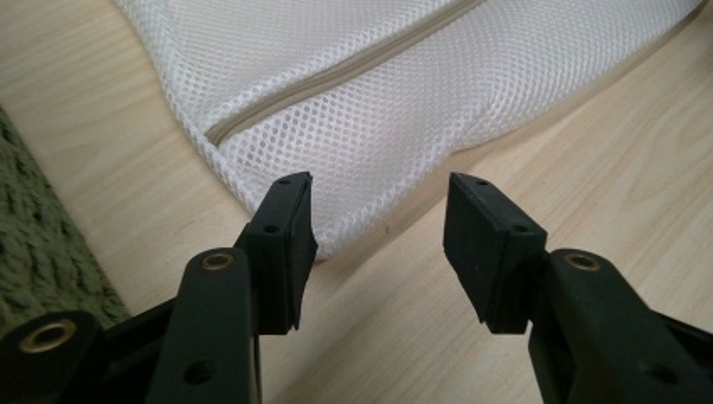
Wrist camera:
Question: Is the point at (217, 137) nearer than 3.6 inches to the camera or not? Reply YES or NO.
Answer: NO

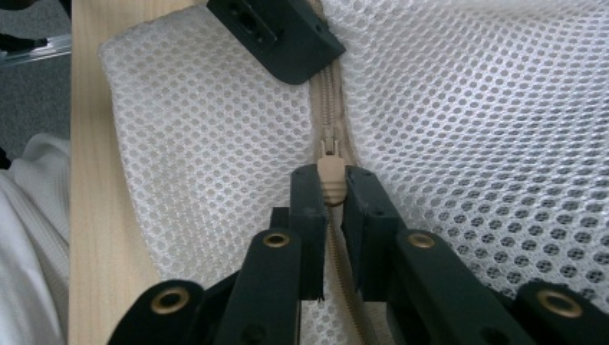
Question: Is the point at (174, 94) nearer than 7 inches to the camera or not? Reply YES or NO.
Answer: YES

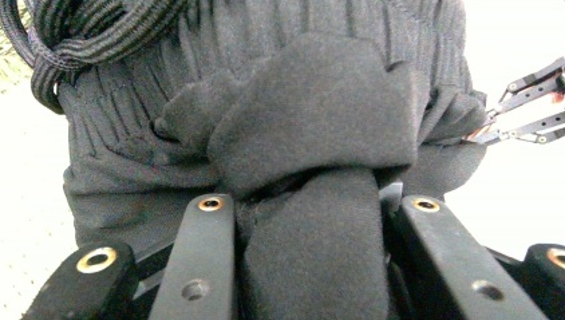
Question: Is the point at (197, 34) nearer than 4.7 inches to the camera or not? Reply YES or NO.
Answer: YES

